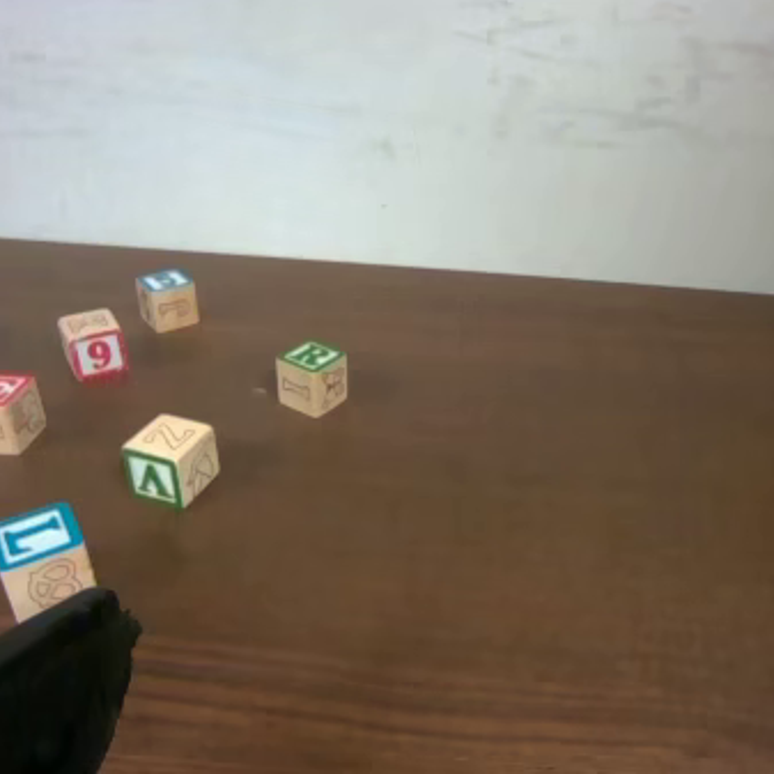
Q1. Suppose the pale tan block at pixel (173, 462) was the goal and the gripper had been traveling to the right as the camera sees it. Has it stopped short or overshot?
A1. Overshot.

Q2. Gripper shoves the blue-sided block at pixel (35, 533) sideways, camera view: which way does it go, left or right?
A2. Left.

Q3. From the camera's spot, on which side of the blue-sided block at pixel (35, 533) should I tell someone to look for the pale tan block at pixel (173, 462), left or right?
A3. Right.

